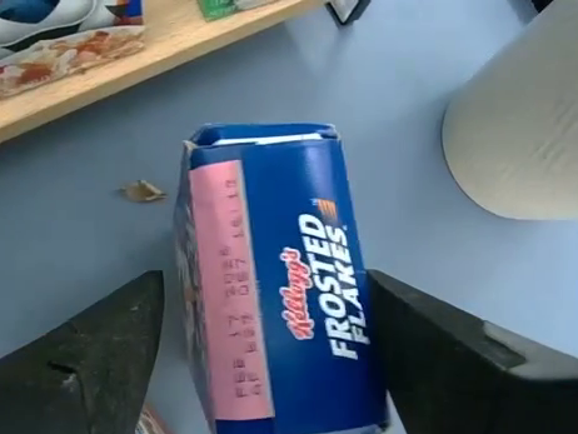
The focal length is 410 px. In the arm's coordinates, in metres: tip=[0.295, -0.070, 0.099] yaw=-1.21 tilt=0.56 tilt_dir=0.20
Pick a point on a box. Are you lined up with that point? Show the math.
Box: pixel (5, 45)
Spot straight below the gripper: (272, 294)
Gap right in the image ≈ -0.086 m
Gap up in the image ≈ 0.083 m
Image right, in the arm's axes = (cos(yaw), sin(yaw)) = (cos(-1.21), sin(-1.21)) = (0.353, -0.936)
Image up, in the arm's axes = (-sin(yaw), cos(yaw)) = (0.936, 0.353)
Move = gap right × image right + gap up × image up = -0.086 × (0.353, -0.936) + 0.083 × (0.936, 0.353) = (0.047, 0.110) m
Goal = tip + move = (0.295, -0.070) + (0.047, 0.110) = (0.342, 0.040) m
Length of the move = √(0.047² + 0.110²) = 0.120 m
Lined up (within 0.02 m)? 0.120 ≥ 0.02, so no
